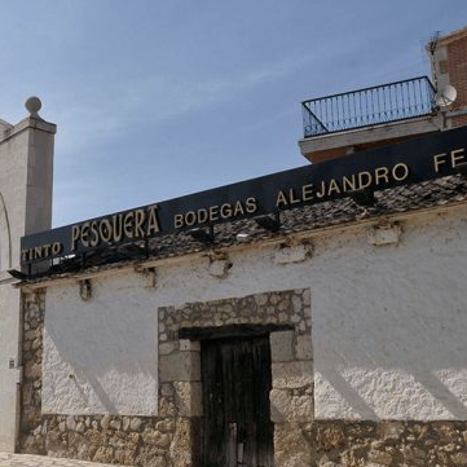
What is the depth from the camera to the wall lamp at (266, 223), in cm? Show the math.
Opposite edges: (255, 222), (280, 222)
Physical size across the view ≈ 31.5 cm
Size in the image = 280 − 255 = 25 px
Focal length ≈ 700 px
Depth = focal length × physical size / size in the image = 700 × 31.5 / 25 = 882.0 cm
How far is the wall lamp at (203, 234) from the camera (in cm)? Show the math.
Opposite edges: (187, 233), (214, 233)
Physical size across the view ≈ 36.9 cm
Size in the image = 214 − 187 = 27 px
Depth = focal length × physical size / size in the image = 700 × 36.9 / 27 = 956.7 cm
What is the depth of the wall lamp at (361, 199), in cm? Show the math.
Opposite edges: (349, 197), (376, 197)
Physical size across the view ≈ 29.8 cm
Size in the image = 376 − 349 = 27 px
Depth = focal length × physical size / size in the image = 700 × 29.8 / 27 = 772.6 cm
